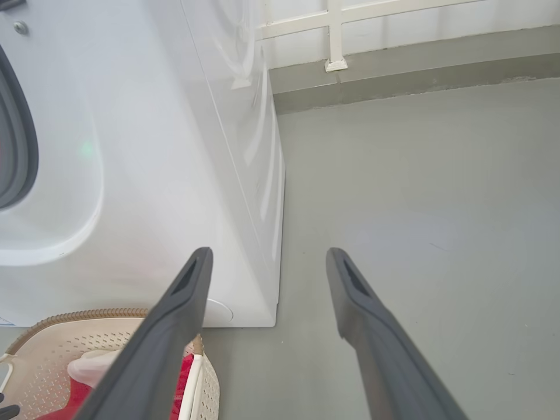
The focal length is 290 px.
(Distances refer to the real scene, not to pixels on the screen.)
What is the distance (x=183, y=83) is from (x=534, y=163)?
674 millimetres

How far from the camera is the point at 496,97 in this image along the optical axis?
0.74m

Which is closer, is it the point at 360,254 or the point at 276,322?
the point at 276,322

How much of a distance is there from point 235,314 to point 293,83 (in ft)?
2.22

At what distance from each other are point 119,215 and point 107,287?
0.498 feet

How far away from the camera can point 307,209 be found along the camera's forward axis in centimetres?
57.6

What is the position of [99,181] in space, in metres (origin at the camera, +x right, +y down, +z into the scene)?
(-0.153, -0.024, 0.230)

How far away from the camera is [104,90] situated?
17.0 cm

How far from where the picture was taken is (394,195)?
570 mm

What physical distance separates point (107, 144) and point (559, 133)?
2.720 ft

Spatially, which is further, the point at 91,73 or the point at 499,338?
the point at 499,338

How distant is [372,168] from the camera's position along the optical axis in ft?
2.08

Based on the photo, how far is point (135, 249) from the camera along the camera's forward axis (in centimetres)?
28.7

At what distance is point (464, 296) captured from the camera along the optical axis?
16.11 inches

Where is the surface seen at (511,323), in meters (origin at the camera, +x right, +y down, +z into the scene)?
(0.295, 0.145, 0.375)

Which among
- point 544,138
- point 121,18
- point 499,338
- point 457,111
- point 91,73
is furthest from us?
point 457,111

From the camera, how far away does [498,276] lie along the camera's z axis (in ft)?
1.39
